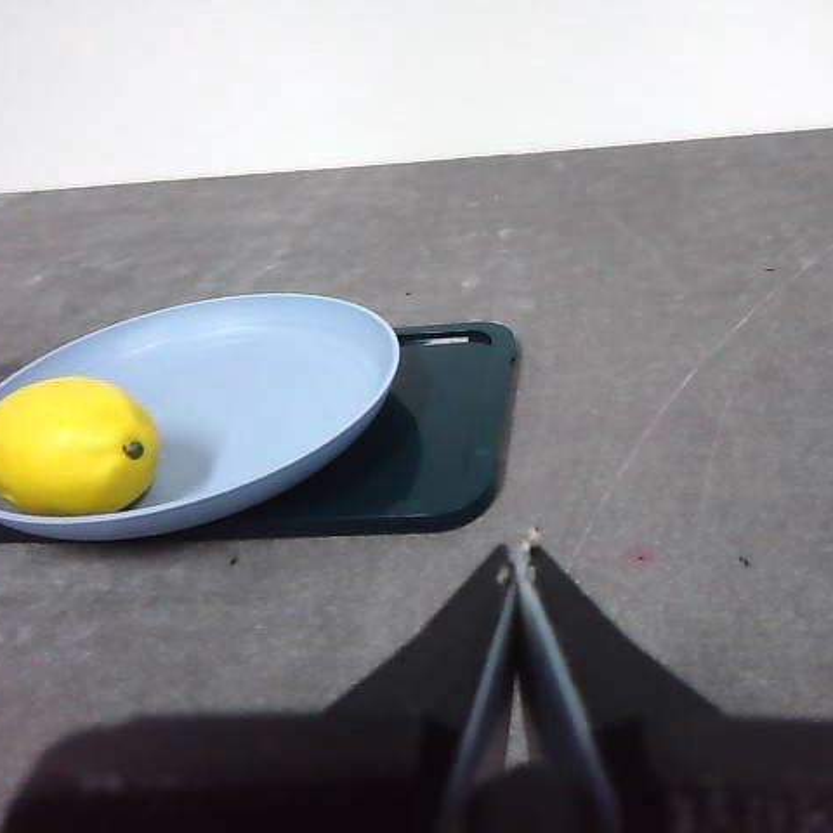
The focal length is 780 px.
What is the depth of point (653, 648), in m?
0.258
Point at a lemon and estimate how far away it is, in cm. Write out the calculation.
Location: (70, 443)
Edge pixels: (66, 377), (66, 514)
Size in pixels = 514 - 377 = 137 px
Physical size: about 5.6 cm
Distance from the camera = focal length * physical size / size in pixels = 780 * 5.6 / 137 = 31.9 cm
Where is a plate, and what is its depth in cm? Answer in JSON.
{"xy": [257, 386], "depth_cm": 40.2}
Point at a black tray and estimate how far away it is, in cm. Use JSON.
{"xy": [420, 472], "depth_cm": 33.8}
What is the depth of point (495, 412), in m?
0.369
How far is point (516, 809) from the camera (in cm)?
16.6
